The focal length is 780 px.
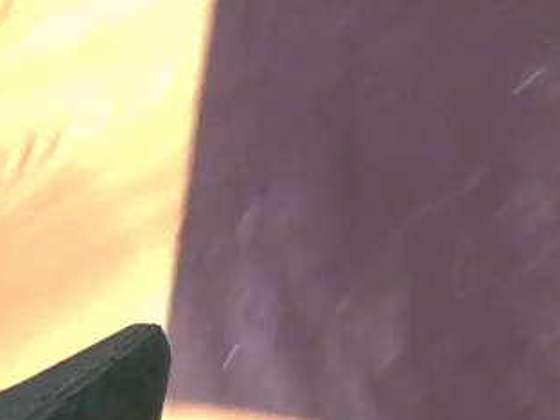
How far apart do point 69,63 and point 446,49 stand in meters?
0.182

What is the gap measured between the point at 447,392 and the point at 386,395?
29 millimetres

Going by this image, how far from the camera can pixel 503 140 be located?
35.6 centimetres

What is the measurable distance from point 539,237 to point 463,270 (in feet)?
0.126

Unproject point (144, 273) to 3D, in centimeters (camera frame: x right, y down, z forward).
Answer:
(-6.4, 3.2, 39.0)

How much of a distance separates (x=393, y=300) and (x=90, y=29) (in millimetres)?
196

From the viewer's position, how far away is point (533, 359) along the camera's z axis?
0.349m

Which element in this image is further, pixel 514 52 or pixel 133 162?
pixel 133 162

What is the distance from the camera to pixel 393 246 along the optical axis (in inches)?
14.31

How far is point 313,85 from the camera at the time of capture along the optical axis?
37.4 cm

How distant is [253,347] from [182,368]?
0.123ft

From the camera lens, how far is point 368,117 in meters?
0.369

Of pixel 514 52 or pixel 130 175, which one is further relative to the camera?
pixel 130 175

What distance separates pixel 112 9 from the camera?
0.393 m

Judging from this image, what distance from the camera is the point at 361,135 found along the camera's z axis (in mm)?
369

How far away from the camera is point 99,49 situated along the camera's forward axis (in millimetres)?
394

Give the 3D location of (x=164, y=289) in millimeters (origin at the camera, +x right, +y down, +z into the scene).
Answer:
(-55, 39, 388)

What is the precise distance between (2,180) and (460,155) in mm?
223

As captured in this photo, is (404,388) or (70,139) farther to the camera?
(70,139)

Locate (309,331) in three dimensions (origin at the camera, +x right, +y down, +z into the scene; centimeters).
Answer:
(1.5, 5.8, 37.1)

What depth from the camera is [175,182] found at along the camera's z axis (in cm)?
38.7
